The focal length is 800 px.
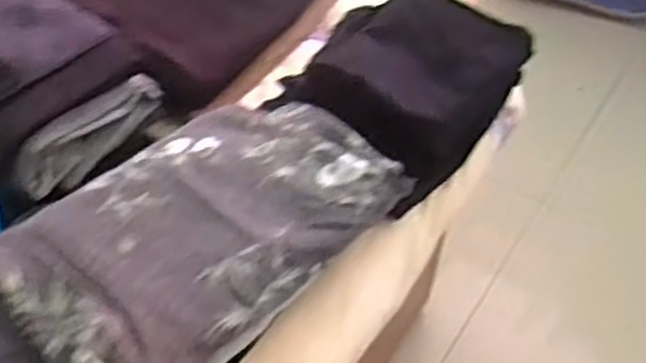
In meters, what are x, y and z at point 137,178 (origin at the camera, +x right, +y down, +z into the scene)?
(-0.146, -0.002, 0.636)

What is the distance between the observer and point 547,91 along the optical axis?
81.24 inches

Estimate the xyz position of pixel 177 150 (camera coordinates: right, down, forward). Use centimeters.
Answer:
(-12.2, -2.6, 67.3)

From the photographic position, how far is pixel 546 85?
6.766 ft

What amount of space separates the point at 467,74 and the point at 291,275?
307mm

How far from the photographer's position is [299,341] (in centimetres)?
64.0

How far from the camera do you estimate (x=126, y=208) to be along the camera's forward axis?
0.614m

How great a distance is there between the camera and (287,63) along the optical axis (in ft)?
3.078

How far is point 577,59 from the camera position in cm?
203.3

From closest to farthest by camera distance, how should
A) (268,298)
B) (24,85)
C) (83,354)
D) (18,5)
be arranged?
(83,354) → (268,298) → (24,85) → (18,5)

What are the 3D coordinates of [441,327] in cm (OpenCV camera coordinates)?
(18.5, 22.7, 124.5)

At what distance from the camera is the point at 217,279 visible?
58.3 cm

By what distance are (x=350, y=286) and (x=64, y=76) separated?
317 mm

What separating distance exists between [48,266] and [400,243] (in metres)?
0.316

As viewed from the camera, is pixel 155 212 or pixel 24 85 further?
pixel 24 85

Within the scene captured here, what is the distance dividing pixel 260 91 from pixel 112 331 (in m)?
0.410

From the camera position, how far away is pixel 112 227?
59.7 cm

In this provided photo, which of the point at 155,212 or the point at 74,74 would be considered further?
the point at 74,74

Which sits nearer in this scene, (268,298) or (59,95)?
(268,298)

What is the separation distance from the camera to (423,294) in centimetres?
123.1

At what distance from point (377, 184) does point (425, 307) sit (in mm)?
619

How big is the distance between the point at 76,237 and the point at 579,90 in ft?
5.552

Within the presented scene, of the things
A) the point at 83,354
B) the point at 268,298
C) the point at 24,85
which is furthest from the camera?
the point at 24,85
